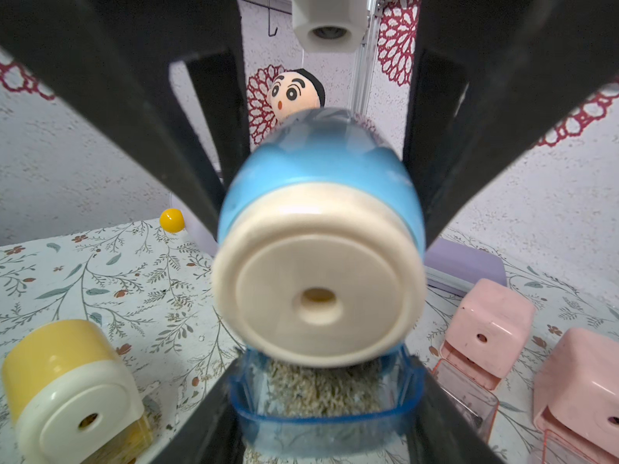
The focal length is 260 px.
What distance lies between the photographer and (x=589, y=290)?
0.41 metres

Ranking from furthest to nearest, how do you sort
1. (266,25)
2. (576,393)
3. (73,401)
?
(266,25) → (576,393) → (73,401)

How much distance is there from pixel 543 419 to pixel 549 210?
0.36 m

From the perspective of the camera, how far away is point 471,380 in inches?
9.84

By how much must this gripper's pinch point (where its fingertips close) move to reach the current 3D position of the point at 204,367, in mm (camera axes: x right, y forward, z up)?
(-102, 151, -66)

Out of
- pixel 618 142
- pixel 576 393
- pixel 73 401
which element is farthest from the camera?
pixel 618 142

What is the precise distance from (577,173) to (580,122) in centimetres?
7.5

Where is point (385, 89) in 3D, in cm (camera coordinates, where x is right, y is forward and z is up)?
(19.4, 63.8, 33.5)

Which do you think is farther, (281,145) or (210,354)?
(210,354)

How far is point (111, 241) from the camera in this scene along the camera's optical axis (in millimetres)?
397

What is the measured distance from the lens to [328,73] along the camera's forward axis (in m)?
0.62

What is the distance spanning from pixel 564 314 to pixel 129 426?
494mm

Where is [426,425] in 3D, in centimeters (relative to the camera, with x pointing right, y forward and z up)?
(3.5, 7.7, -5.4)

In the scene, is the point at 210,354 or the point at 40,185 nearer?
the point at 210,354

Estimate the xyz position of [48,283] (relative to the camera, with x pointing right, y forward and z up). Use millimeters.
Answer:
(-300, 320, -55)

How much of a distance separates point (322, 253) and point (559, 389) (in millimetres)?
264

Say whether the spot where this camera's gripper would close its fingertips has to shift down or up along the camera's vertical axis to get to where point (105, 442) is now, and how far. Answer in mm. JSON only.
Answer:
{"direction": "down", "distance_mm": 66}

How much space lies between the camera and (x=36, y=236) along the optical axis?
0.44 meters

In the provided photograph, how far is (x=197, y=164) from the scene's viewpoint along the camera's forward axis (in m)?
0.06

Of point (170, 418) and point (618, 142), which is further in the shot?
point (618, 142)

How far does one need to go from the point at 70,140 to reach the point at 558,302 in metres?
0.77

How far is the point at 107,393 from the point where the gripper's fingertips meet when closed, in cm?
13.3

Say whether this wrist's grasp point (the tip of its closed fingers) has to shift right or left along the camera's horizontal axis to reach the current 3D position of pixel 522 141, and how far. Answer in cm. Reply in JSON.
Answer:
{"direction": "right", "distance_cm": 3.4}

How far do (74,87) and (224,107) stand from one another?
46mm

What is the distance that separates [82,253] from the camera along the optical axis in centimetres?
37.2

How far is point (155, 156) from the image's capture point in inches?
2.20

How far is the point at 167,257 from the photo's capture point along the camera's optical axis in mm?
377
